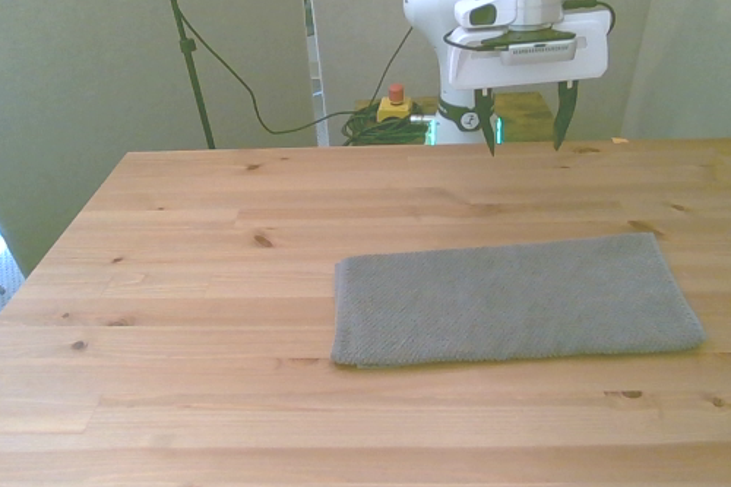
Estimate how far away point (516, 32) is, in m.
0.678
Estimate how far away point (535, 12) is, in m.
0.648
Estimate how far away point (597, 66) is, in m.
0.704
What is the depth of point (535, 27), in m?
0.656
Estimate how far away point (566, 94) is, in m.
0.728
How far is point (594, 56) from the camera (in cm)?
69.8
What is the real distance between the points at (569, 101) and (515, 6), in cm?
15.6
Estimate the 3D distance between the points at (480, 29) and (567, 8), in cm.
11.3
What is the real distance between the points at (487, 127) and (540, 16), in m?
0.159
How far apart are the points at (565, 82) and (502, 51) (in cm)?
9.4
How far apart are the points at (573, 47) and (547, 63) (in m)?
0.036
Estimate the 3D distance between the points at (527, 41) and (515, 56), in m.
0.022
